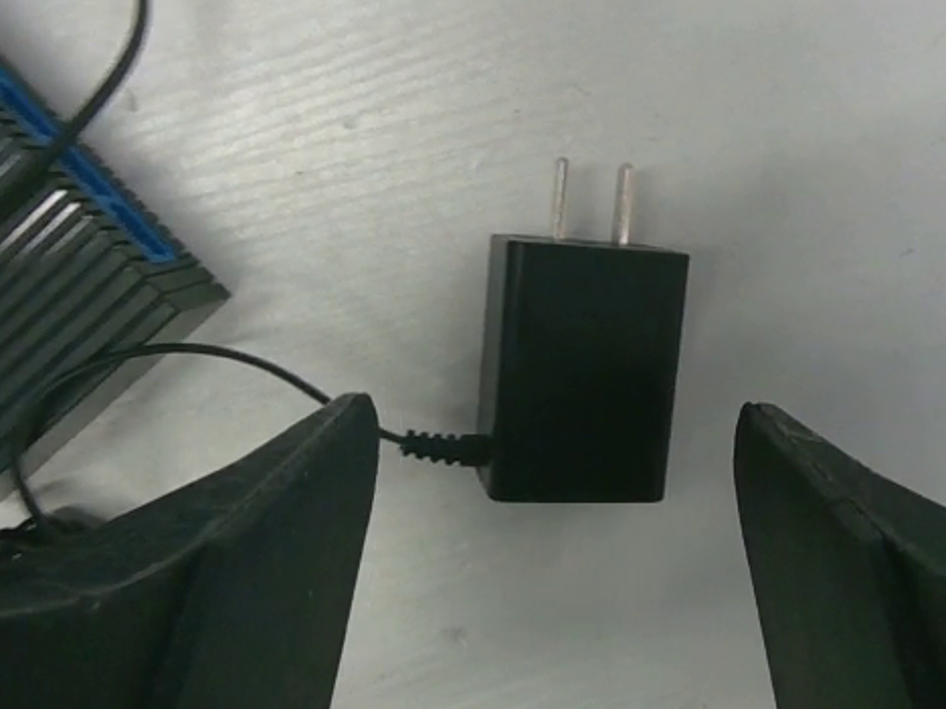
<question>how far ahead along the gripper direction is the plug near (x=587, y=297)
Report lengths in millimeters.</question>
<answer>22 millimeters</answer>
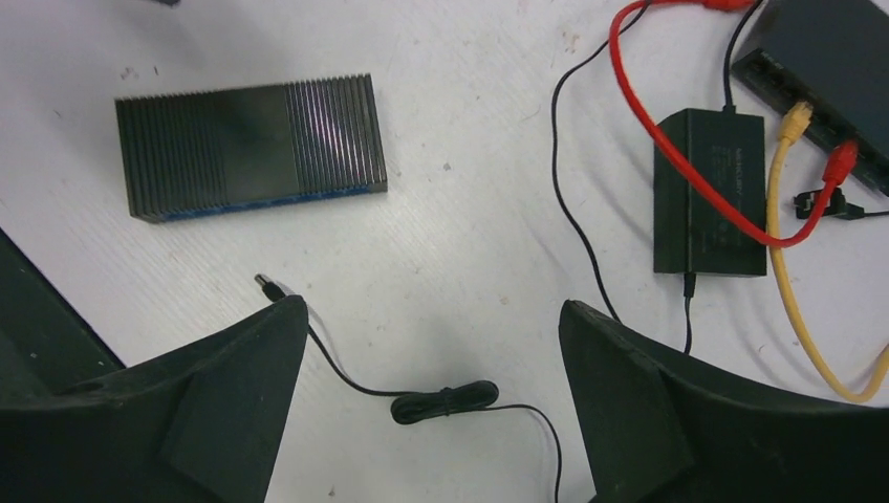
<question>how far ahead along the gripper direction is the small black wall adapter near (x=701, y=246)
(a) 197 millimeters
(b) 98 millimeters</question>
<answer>(b)</answer>
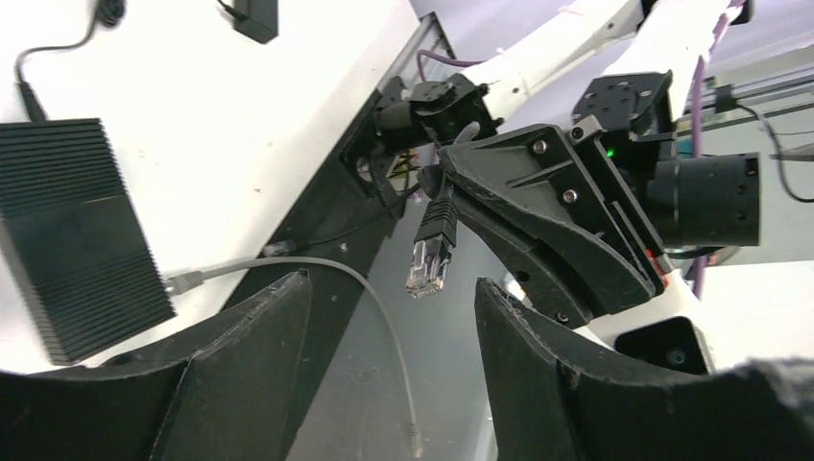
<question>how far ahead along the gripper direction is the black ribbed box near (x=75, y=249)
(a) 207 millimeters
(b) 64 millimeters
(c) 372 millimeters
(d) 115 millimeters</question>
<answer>(b)</answer>
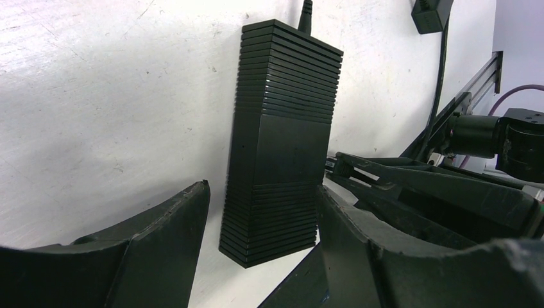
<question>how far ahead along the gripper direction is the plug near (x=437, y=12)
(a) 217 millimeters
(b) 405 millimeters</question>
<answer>(a)</answer>
